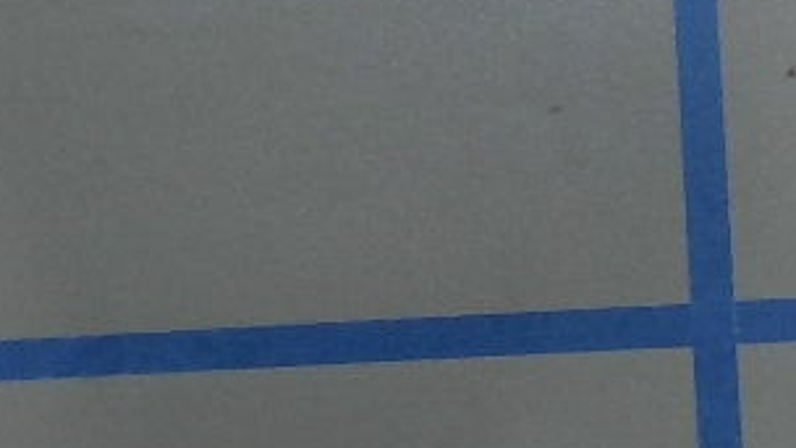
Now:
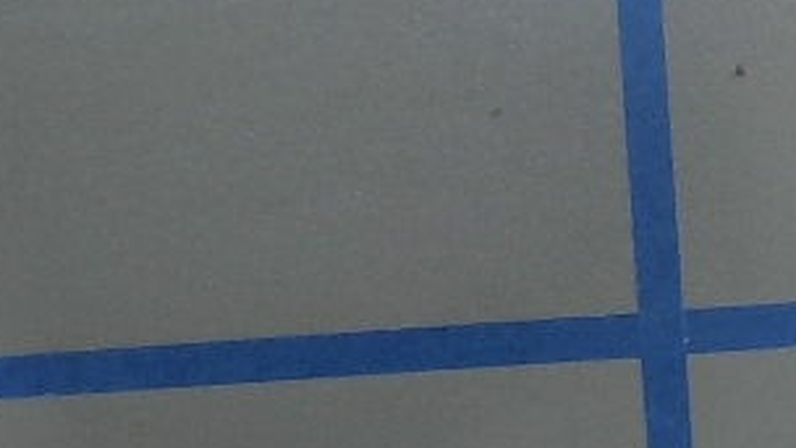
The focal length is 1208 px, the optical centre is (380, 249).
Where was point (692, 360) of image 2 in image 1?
[742, 350]
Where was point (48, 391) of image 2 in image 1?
[121, 369]
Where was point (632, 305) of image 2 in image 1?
[684, 296]
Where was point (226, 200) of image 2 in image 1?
[295, 189]
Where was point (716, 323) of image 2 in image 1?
[766, 315]
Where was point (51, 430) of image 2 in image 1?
[123, 407]
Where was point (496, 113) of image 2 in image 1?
[556, 110]
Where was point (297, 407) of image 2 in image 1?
[359, 389]
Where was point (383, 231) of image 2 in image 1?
[445, 221]
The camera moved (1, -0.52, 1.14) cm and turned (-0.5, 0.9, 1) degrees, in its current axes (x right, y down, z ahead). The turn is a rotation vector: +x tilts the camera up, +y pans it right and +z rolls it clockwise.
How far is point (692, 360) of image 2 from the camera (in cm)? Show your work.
Same point in image 1: (742, 350)
Lens distortion: small
With the camera's turn undone = (742, 350) rotated by (0.5, -0.9, -1) degrees = (723, 333)
Parallax in x = 723 - 692 = 31 px
Pixels from centre = 723 - 380 = 343 px
Depth = (focal length * move right - pixels from centre * move ahead) / parallax = (1208 * 1 - 343 * 1.14) / 31 = (1208 - 391.02) / 31 = 816.98 / 31 = 26.4 cm
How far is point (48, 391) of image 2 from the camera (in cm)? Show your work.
Same point in image 1: (121, 369)
Lens distortion: small
With the camera's turn undone = (121, 369) rotated by (0.5, -0.9, -1) degrees = (103, 363)
Parallax in x = 103 - 48 = 55 px
Pixels from centre = 103 - 380 = -277 px
Depth = (focal length * move right - pixels from centre * move ahead) / parallax = (1208 * 1 - (-277) * 1.14) / 55 = (1208 - (-315.78)) / 55 = 1523.78 / 55 = 27.7 cm
